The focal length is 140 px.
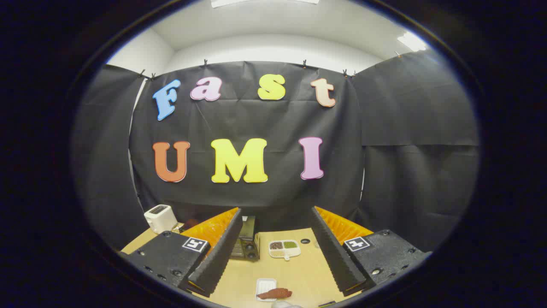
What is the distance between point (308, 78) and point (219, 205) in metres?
1.21

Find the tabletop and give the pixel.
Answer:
(299, 273)

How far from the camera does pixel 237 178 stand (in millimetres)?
820

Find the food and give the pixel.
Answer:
[274,293]

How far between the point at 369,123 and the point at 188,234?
1.10m

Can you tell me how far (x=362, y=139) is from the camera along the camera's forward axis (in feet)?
2.94

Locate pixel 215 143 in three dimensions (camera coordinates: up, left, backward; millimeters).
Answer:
(89, 390, -805)

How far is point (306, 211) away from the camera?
0.85 metres

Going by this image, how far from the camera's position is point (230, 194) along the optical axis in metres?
0.80

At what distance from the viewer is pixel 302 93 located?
2.845 feet

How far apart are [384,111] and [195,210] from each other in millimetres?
1492

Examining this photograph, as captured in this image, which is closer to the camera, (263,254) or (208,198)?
(263,254)

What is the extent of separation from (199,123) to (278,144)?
549 mm

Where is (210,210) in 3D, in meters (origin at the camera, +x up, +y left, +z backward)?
(-0.408, 0.439, -0.765)

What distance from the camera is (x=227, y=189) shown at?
0.80 metres

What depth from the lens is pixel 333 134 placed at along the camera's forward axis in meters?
0.87

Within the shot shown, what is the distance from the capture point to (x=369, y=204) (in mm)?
791

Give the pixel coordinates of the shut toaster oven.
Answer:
(247, 239)

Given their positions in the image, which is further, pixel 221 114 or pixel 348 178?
pixel 348 178
